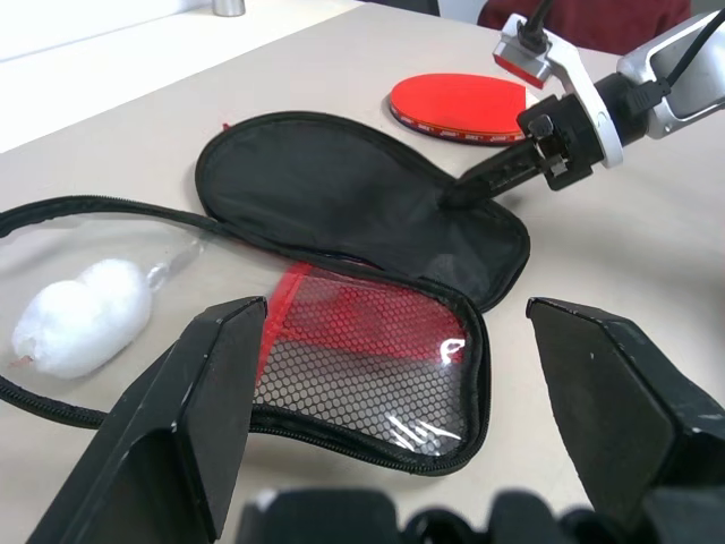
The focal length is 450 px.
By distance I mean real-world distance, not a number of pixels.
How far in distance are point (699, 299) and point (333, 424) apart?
10.44 inches

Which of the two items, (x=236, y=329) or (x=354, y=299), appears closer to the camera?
(x=236, y=329)

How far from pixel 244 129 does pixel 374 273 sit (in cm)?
20.6

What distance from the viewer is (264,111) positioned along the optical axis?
44.6cm

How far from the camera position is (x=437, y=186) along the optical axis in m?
0.352

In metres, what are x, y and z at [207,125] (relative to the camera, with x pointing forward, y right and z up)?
(0.418, -0.145, 0.141)

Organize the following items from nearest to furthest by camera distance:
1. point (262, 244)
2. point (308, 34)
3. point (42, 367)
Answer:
point (42, 367)
point (262, 244)
point (308, 34)

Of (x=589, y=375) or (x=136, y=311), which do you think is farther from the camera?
(x=136, y=311)

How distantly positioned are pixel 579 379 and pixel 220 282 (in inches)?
8.71

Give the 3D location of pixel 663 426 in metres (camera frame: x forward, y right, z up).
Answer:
(0.061, 0.042, -0.021)

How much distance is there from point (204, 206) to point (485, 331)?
0.205m

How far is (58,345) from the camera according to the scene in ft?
0.616

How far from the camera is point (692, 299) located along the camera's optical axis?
0.289 m

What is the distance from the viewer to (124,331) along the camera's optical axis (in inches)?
8.29

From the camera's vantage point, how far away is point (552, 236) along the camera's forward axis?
33.0 cm

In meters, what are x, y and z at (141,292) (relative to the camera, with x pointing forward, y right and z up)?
(0.223, -0.111, -0.009)

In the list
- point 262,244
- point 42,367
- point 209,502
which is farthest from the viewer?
point 262,244

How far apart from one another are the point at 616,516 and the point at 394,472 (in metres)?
0.132

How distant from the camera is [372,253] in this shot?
28.8 cm

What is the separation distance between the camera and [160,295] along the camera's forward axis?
0.253 meters

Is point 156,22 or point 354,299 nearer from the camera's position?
point 354,299

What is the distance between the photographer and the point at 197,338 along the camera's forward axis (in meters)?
0.074
